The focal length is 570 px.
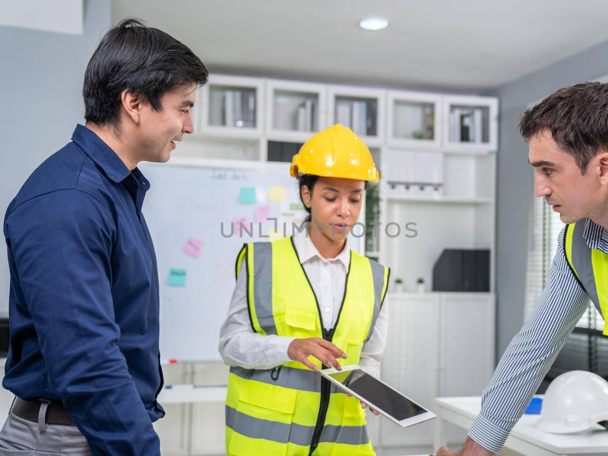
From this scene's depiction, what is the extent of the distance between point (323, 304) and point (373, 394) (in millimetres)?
374

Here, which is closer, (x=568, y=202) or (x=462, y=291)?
(x=568, y=202)

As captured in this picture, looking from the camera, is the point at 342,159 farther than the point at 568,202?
Yes

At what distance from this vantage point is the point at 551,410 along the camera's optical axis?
194 cm

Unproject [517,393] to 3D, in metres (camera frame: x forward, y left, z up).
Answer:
(1.44, -0.55, -0.42)

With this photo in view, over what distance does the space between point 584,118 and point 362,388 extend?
2.57 feet

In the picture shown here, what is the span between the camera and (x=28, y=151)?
2.91 m

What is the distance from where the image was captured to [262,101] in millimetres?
4290

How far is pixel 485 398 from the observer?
1.47 m

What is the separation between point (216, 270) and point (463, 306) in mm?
2255

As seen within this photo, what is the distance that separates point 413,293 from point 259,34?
2.32 meters

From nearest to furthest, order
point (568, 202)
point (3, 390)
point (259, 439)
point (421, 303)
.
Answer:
point (568, 202), point (259, 439), point (3, 390), point (421, 303)

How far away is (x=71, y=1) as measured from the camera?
112 inches

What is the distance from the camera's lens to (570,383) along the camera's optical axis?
6.29 feet

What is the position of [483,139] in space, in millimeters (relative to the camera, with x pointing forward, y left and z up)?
(4754, -1519, 752)

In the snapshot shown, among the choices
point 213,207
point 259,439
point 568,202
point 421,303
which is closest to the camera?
point 568,202

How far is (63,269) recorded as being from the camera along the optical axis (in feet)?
2.86

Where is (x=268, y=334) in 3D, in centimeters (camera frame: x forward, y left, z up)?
(163, 10, -31)

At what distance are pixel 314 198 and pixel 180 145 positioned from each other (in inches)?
118

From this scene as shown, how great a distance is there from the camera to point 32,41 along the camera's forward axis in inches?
114

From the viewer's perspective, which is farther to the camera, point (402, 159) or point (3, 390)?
point (402, 159)

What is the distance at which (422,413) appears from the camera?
1.29m

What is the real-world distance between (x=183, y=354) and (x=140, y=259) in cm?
236
